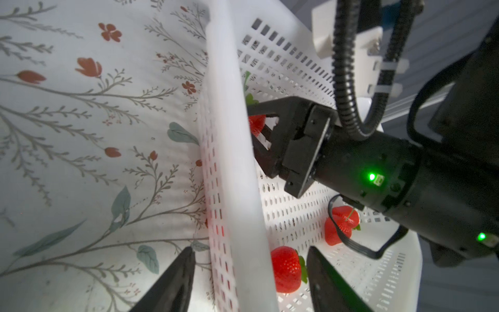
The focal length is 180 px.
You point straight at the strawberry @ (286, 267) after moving 3.5 cm to the right and 7.2 cm down.
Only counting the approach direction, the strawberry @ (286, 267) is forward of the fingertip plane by 3.9 cm.
